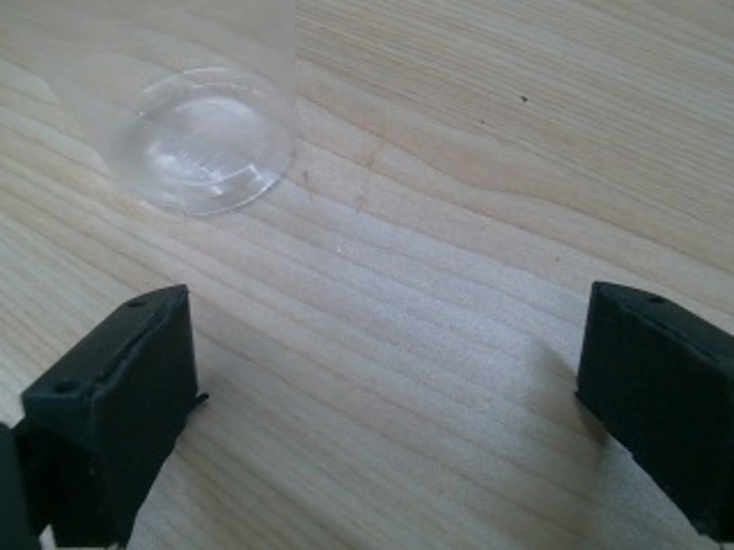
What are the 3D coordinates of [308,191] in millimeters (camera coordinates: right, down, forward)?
(-15, -21, 125)

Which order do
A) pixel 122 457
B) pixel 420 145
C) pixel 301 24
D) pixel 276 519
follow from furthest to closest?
pixel 301 24 > pixel 420 145 > pixel 276 519 > pixel 122 457

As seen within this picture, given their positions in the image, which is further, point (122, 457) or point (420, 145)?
point (420, 145)

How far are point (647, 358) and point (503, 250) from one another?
5.0 centimetres

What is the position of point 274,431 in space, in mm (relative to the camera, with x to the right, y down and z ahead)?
(-18, 31, 96)

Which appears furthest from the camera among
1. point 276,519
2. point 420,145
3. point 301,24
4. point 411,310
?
point 301,24

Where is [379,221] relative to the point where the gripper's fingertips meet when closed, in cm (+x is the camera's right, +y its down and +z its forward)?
(0.0, -2.0, 0.9)

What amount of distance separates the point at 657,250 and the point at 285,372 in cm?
9.1

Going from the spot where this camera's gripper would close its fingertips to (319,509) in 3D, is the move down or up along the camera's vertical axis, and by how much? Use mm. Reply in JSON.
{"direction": "down", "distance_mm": 36}

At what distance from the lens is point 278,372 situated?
0.10 metres

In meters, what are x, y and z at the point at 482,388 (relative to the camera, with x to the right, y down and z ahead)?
(0.023, 0.023, 0.102)

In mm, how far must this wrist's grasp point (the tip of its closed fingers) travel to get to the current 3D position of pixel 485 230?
32

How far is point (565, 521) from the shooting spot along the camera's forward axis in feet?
0.30

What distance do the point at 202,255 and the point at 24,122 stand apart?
0.07m

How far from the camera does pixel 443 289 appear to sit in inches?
4.46

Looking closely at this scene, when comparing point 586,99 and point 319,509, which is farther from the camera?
point 586,99

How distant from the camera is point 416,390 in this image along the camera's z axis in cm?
10.2

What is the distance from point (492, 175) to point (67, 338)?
107mm

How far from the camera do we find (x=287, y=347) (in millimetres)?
105

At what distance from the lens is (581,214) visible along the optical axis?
4.92 inches

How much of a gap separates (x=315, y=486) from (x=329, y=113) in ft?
0.32

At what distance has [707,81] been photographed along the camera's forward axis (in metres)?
0.15

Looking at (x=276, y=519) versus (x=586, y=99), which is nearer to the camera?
(x=276, y=519)

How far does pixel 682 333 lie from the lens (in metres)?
0.07

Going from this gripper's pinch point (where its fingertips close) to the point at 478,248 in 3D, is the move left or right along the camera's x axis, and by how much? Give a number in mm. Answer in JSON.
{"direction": "right", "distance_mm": 23}

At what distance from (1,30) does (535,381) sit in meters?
0.19

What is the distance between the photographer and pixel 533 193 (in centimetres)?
12.8
